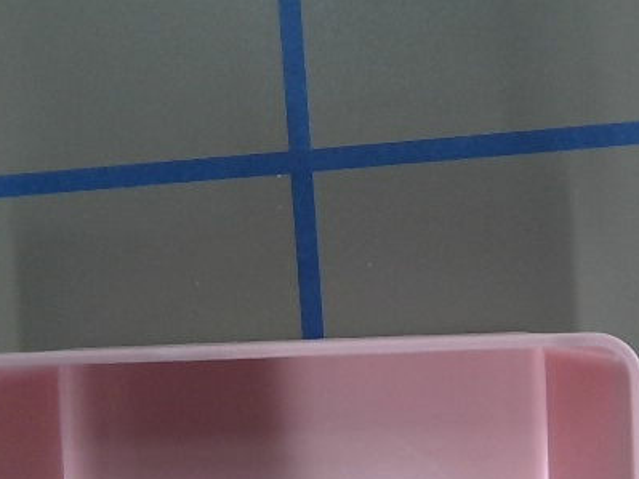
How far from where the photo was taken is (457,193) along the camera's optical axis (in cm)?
33.5

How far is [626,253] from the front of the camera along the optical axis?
12.85 inches

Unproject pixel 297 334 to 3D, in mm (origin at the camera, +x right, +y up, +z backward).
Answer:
(-10, -44, -342)

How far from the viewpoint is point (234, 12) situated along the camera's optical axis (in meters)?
0.348

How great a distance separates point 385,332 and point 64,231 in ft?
0.513

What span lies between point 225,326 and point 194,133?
89 mm

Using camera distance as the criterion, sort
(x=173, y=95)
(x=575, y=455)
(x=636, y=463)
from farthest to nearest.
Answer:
1. (x=173, y=95)
2. (x=575, y=455)
3. (x=636, y=463)

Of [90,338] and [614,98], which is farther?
[90,338]

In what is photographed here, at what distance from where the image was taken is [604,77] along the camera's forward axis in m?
0.329

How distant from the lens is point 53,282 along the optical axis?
35.4 centimetres

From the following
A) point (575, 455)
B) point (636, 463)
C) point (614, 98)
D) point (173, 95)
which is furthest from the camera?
point (173, 95)

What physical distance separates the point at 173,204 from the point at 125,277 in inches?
1.62

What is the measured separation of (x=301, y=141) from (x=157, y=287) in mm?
95

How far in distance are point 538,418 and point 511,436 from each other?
15mm

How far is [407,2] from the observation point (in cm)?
33.9

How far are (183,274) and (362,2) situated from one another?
0.487ft

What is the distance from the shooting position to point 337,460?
33.5 cm

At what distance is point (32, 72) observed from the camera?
1.173ft

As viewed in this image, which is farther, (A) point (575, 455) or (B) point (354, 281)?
(B) point (354, 281)

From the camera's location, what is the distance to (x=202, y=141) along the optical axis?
0.348 m

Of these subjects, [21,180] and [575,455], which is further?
[21,180]

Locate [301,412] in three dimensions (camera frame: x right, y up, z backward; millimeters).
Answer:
(-8, -80, -338)

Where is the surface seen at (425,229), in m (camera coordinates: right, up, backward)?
(0.048, 0.004, -0.336)
